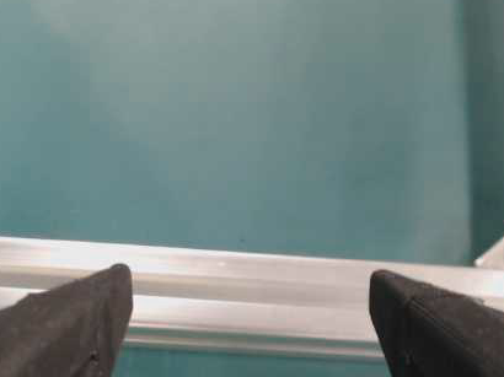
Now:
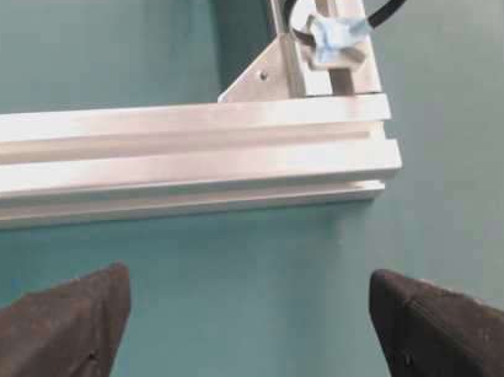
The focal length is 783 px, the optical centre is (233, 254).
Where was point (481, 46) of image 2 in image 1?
out of view
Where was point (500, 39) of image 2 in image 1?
out of view
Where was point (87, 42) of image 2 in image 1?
[346, 182]
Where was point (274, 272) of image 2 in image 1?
out of view
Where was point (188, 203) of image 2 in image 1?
hidden
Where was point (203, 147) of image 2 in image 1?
hidden
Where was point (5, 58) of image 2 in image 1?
[269, 189]
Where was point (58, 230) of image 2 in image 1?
[300, 364]
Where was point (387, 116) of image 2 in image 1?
out of view
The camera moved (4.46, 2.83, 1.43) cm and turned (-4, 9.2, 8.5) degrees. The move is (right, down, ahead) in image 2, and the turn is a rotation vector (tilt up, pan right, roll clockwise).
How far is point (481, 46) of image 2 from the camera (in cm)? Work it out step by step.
Same point in image 1: out of view, so can't triangulate
Estimated depth ≈ 33.0 cm
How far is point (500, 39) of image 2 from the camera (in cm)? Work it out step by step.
Same point in image 1: out of view, so can't triangulate
Estimated depth ≈ 33.2 cm
